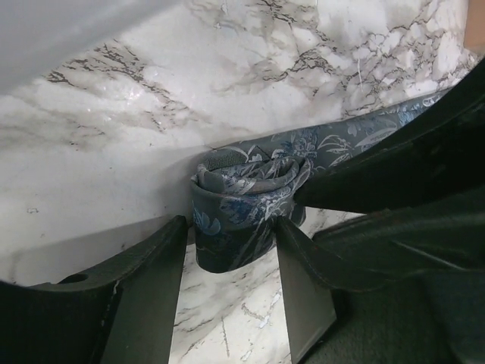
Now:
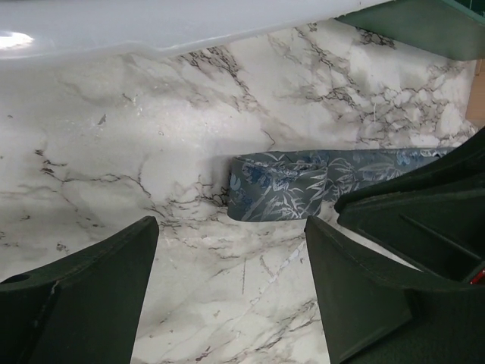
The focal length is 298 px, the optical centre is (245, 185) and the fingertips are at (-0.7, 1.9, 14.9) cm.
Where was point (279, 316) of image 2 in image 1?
[280, 356]
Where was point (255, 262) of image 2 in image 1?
[237, 314]
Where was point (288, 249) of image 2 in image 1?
[276, 280]
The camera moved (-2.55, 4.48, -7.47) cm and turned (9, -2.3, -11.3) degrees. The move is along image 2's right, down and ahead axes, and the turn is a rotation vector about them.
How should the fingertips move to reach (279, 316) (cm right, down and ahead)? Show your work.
Same point in image 1: (280, 356)
Lens distortion: small
Corrected for the turn = (280, 356) rotated by (-9, 2.3, 11.3) degrees = (254, 431)
Parallax in y = 431 - 316 = 115 px
Pixels from centre = 431 - 185 = 246 px
Depth = (focal length * move down - pixels from centre * move ahead) / parallax = (298 * 4.48 - 246 * (-7.47)) / 115 = (1335.04 - (-1837.62)) / 115 = 3172.66 / 115 = 27.6 cm
Right of the camera = (x - centre x) * depth / focal length = (279 - 245) * 27.6 / 298 = 3.1 cm
Down from the camera = (y - centre y) * depth / focal length = (316 - 185) * 27.6 / 298 = 12.1 cm
From the fingertips = (right, down, depth) - fingertips = (3.1, 12.1, 27.6) - (-0.7, 1.9, 14.9) = (3.8, 10.2, 12.7) cm
If I closed now, would that point be between the fingertips? no
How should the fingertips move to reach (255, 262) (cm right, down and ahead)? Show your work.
Same point in image 1: (237, 314)
Lens distortion: small
Corrected for the turn = (237, 314) rotated by (-9, 2.3, 11.3) degrees = (217, 370)
Parallax in y = 370 - 262 = 108 px
Pixels from centre = 370 - 185 = 185 px
Depth = (focal length * move down - pixels from centre * move ahead) / parallax = (298 * 4.48 - 185 * (-7.47)) / 108 = (1335.04 - (-1381.95)) / 108 = 2716.99 / 108 = 25.2 cm
Right of the camera = (x - centre x) * depth / focal length = (255 - 245) * 25.2 / 298 = 0.8 cm
Down from the camera = (y - centre y) * depth / focal length = (262 - 185) * 25.2 / 298 = 6.5 cm
From the fingertips = (right, down, depth) - fingertips = (0.8, 6.5, 25.2) - (-0.7, 1.9, 14.9) = (1.5, 4.6, 10.3) cm
If I closed now, would that point be between the fingertips? no
